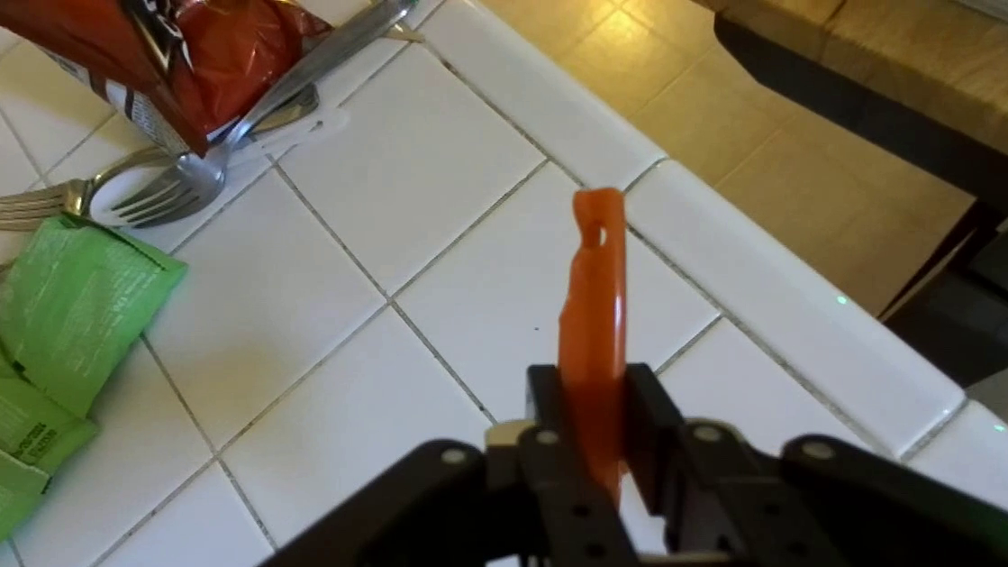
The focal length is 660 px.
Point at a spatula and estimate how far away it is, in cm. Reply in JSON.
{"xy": [598, 278], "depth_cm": 15.8}
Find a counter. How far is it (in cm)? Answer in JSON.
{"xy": [343, 443], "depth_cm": 30.8}
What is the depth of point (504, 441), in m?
0.14
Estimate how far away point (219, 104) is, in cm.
35.6
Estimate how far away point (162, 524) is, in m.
0.32
